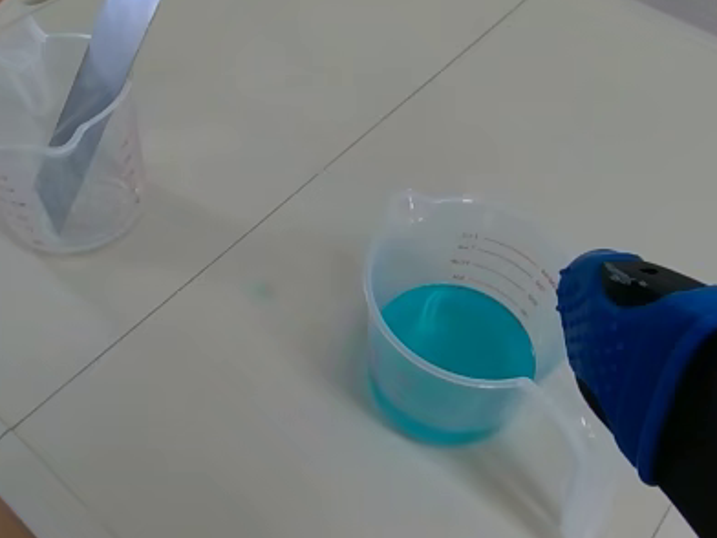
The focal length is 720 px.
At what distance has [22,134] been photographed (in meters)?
0.385

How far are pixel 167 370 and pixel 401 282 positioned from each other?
125 mm

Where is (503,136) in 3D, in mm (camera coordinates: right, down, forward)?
(95, -87, 471)

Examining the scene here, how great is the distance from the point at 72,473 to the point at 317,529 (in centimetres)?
11.6

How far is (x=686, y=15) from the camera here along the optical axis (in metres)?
0.689

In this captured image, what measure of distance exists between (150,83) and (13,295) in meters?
0.176

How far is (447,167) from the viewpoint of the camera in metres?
0.452

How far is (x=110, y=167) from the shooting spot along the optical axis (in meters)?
0.363

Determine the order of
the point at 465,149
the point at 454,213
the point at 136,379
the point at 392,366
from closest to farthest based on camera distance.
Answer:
the point at 392,366 < the point at 454,213 < the point at 136,379 < the point at 465,149

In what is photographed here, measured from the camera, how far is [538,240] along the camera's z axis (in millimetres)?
316

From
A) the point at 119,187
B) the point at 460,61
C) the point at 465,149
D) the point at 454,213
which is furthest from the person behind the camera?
the point at 460,61

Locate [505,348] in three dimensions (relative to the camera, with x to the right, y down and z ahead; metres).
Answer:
(0.071, 0.038, 0.348)

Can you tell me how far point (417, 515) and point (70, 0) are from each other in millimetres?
435

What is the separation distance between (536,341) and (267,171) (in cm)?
19.7

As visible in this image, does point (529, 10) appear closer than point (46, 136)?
No

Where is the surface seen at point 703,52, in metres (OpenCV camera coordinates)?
(0.257, -0.162, 0.535)

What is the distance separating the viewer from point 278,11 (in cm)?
52.5

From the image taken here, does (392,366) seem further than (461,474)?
No

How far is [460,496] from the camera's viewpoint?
336 millimetres

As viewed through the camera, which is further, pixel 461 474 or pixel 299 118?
pixel 299 118

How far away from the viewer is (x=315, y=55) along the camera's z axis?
0.502 m

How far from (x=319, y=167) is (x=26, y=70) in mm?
174

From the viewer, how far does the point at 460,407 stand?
1.003 ft
